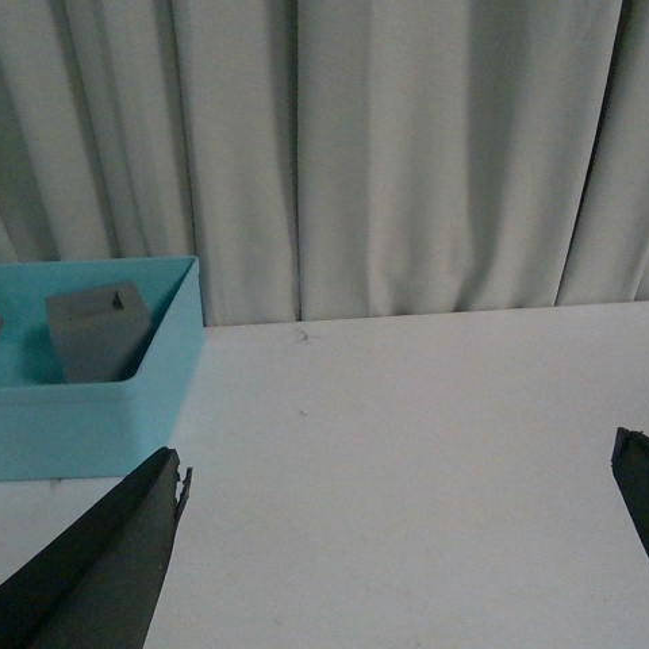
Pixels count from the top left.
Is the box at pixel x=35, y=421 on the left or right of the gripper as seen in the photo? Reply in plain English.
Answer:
Should be left.
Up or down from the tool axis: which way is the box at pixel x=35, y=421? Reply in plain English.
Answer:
The gripper should go down.
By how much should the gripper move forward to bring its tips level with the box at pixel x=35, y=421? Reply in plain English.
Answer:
The box at pixel x=35, y=421 is 243 mm ahead.
